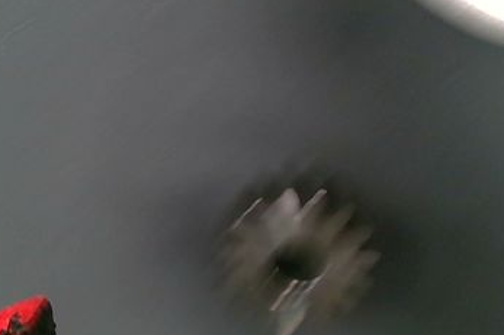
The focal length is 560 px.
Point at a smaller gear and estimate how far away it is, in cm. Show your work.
Position in the image: (310, 280)
Opposite edges: (251, 299), (351, 211)
Span in pixels = sqrt((351 - 251)**2 + (299 - 211)**2) = 133 px
Actual span ~ 4.2 cm
Distance from the camera = focal length * actual span / span in pixels = 560 * 4.2 / 133 = 17.7 cm
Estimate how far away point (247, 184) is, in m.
0.160
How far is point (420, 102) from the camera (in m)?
0.147
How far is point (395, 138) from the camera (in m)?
0.151
